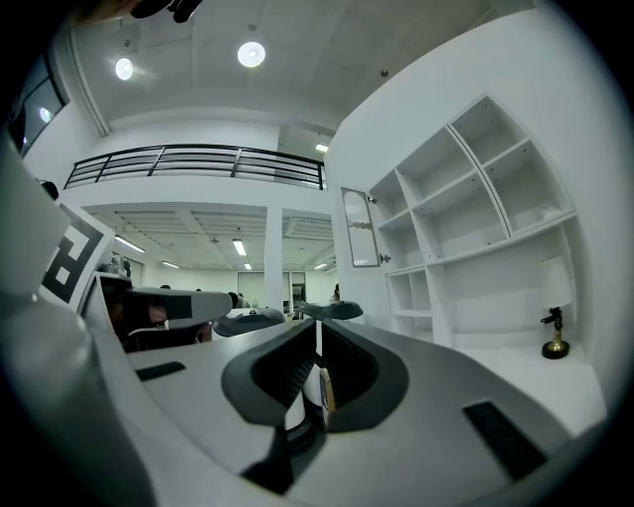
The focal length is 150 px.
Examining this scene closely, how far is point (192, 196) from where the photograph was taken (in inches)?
65.12

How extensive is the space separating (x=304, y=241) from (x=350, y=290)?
236.0 cm

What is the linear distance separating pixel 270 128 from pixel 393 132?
327.5 cm

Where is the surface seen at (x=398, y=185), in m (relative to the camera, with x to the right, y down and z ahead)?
(0.595, -0.473, 0.982)

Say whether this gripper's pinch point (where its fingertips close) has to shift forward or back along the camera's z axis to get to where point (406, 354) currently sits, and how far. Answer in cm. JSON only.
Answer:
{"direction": "back", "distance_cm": 5.0}

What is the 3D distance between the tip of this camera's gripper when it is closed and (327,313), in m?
1.10

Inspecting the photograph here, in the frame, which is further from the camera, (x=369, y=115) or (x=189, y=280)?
(x=189, y=280)

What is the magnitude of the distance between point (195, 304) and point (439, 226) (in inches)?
43.17

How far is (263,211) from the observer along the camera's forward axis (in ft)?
6.94

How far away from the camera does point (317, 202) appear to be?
7.512 ft

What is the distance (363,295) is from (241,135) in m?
3.92

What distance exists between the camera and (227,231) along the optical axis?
3088 mm

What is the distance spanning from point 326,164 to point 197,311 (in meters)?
3.02

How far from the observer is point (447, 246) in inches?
28.59

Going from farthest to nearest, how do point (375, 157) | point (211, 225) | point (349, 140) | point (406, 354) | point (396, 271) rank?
point (211, 225) > point (349, 140) > point (375, 157) > point (396, 271) > point (406, 354)

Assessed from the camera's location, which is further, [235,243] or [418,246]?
[235,243]

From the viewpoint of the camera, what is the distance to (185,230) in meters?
2.65

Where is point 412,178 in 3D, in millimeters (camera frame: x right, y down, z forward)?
(648, -487, 875)

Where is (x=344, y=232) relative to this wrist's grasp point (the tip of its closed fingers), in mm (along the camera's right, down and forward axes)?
(160, -155, 761)

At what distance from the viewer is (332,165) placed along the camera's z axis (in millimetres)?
2351

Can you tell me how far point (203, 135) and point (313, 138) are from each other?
2690 mm

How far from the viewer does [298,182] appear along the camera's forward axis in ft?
8.43

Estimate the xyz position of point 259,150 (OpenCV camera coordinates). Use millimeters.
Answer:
(-1118, -1882, 2420)

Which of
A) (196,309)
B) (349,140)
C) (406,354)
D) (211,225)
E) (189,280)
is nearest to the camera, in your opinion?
(406,354)

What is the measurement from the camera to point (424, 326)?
820 mm

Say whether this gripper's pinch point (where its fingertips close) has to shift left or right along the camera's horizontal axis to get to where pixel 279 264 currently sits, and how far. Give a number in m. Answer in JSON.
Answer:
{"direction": "left", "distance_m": 0.477}

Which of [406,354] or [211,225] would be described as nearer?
[406,354]
